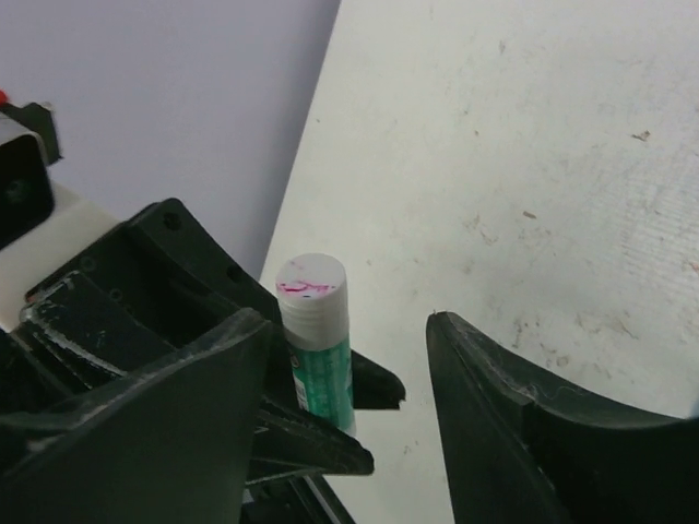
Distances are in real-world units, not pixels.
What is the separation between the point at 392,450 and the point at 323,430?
326 mm

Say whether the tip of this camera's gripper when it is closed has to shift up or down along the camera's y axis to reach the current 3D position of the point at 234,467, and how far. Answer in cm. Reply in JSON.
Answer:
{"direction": "down", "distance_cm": 3.0}

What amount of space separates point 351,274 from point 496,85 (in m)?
0.248

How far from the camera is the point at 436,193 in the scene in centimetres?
45.0

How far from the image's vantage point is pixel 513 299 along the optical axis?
370mm

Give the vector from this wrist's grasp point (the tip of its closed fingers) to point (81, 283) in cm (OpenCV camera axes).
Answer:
(-8.9, -1.1, 1.1)

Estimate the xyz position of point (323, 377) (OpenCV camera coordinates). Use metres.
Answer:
(-0.008, 0.036, 0.150)

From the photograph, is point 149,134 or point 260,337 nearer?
point 260,337

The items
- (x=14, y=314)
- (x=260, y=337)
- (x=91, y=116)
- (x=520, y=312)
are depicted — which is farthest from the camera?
(x=91, y=116)

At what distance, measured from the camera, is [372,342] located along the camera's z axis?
0.497 metres

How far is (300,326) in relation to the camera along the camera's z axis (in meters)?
0.137

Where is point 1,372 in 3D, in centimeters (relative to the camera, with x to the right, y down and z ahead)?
(-15.8, 5.0, 21.5)

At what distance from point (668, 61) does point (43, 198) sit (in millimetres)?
357

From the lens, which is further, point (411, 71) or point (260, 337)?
point (411, 71)

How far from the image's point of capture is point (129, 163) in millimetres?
599

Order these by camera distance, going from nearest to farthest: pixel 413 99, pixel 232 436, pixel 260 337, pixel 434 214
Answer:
pixel 232 436 < pixel 260 337 < pixel 434 214 < pixel 413 99

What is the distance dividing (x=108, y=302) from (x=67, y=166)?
0.493m

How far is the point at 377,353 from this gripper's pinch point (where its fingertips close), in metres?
0.351

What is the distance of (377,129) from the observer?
53.5 cm

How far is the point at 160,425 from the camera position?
7.1 cm

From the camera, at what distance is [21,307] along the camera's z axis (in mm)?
166

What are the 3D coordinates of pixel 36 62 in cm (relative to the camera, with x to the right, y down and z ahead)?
(-34.1, -21.7, 51.5)

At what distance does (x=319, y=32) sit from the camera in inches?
26.28

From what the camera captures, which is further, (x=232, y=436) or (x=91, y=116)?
(x=91, y=116)

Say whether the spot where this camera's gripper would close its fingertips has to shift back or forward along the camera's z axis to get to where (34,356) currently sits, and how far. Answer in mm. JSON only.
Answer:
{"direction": "forward", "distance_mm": 19}

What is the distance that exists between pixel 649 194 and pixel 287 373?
10.34 inches

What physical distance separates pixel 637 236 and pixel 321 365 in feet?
0.832
